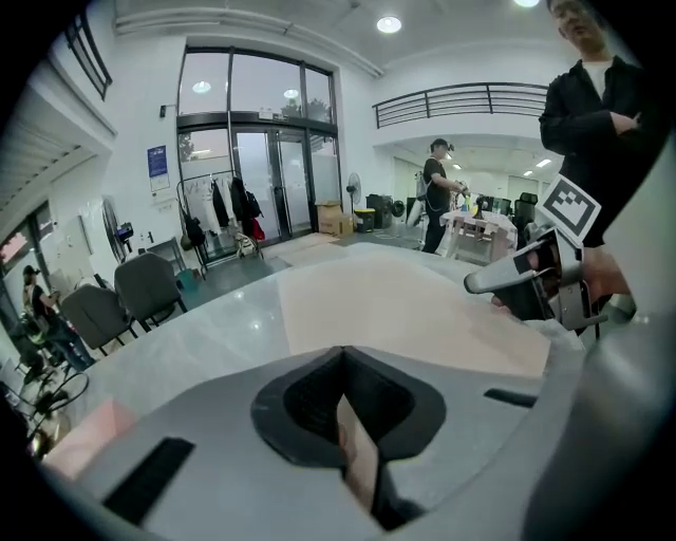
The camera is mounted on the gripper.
[request] how much further is pixel x=405, y=141 than pixel x=205, y=194 from the cam
In m, please. Answer in JSON.
[reply] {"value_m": 1.69}
[request] depth of pixel x=259, y=184
In m, please. Answer in JSON.
[reply] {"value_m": 2.68}
[request] i need the depth for pixel x=293, y=236
In m, please. Answer in JSON.
[reply] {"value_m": 3.54}
[request] What's the z-distance of pixel x=261, y=200 from the camera in m? Answer in JSON.
[reply] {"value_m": 2.81}
[request] how far pixel x=335, y=235 from pixel x=259, y=184
In m, please. Answer in JSON.
[reply] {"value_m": 1.86}
